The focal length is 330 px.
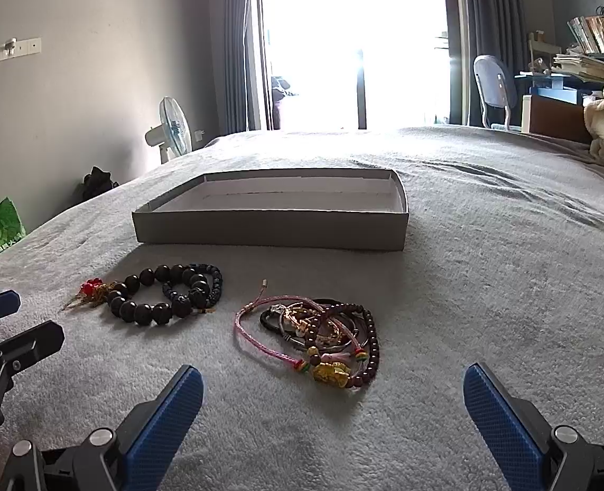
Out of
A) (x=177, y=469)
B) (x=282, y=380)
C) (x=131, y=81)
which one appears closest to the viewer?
(x=177, y=469)

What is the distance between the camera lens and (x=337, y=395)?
0.144 metres

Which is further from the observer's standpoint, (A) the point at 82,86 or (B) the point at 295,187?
(A) the point at 82,86

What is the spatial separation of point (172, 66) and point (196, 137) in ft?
2.045

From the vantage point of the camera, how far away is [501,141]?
908 mm

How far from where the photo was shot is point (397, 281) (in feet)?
0.776

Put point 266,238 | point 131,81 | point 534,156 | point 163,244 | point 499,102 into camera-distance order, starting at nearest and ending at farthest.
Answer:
point 266,238 → point 163,244 → point 534,156 → point 499,102 → point 131,81

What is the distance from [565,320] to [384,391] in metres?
0.148

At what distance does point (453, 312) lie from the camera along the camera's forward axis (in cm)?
19.4

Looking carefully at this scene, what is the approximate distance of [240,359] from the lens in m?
0.165

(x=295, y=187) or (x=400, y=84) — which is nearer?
(x=295, y=187)

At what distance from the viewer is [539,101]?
899 mm

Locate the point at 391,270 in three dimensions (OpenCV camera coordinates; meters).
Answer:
(0.071, 0.019, 0.252)

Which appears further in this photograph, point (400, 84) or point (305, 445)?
point (400, 84)

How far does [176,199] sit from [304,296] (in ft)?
0.928

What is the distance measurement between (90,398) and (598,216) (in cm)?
64.6

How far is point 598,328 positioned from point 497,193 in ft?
1.047

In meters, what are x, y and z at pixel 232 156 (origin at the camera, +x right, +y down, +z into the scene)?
(-0.183, -0.234, 0.821)

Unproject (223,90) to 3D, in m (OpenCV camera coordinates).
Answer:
(-0.677, -1.315, 2.469)

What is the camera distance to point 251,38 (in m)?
2.304

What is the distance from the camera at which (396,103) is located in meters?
2.559

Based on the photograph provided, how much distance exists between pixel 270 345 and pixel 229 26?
9.299 feet

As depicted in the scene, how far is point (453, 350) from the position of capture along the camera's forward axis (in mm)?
162
